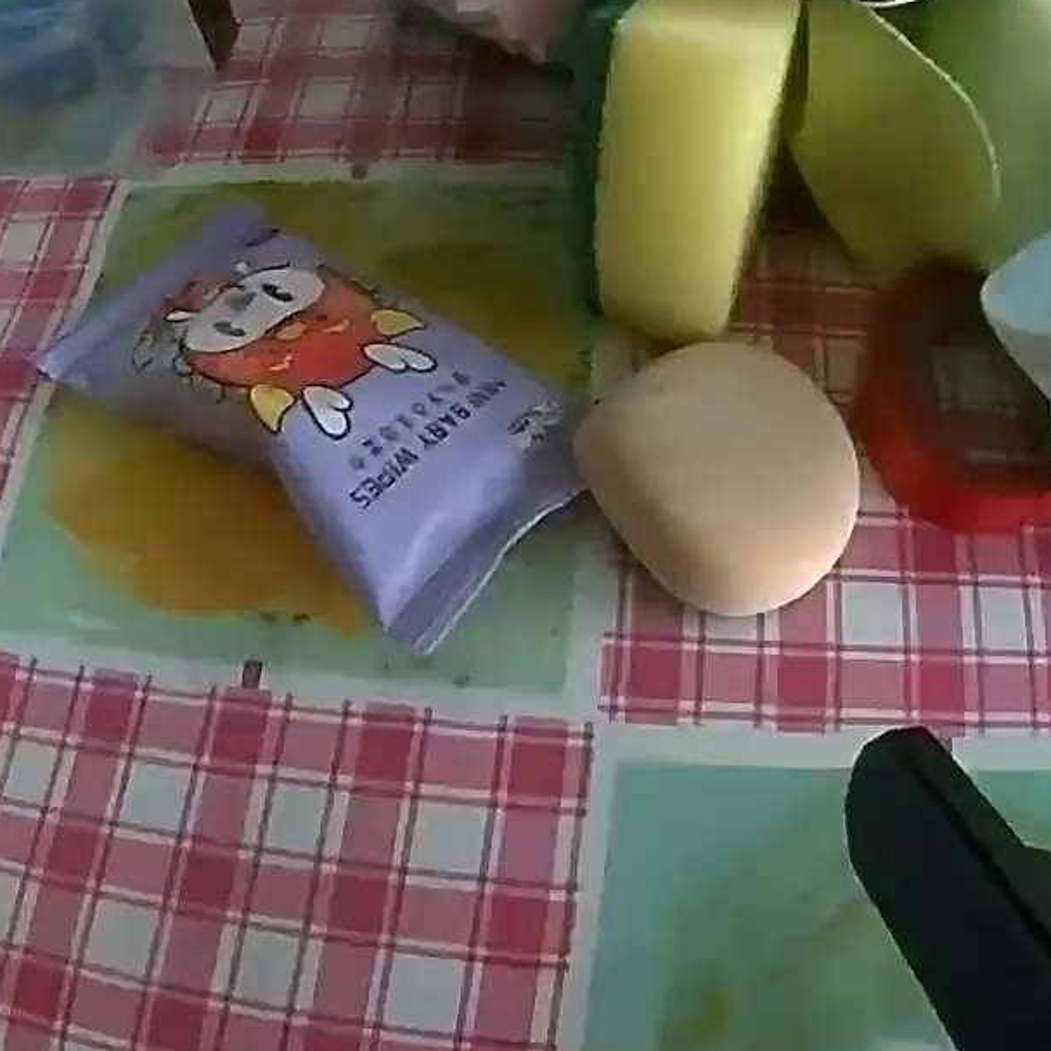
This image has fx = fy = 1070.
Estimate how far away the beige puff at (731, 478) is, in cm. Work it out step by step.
Real size ≈ 4.8 cm
Edge pixels: (649, 364), (811, 589)
Size in the image = √((811 − 649)² + (589 − 364)²) = 277 px
Depth = focal length × real size ÷ size in the image = 1070 × 4.8 ÷ 277 = 18.5 cm
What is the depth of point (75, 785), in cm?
18.0
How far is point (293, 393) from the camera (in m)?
0.18
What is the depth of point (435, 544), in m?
0.17
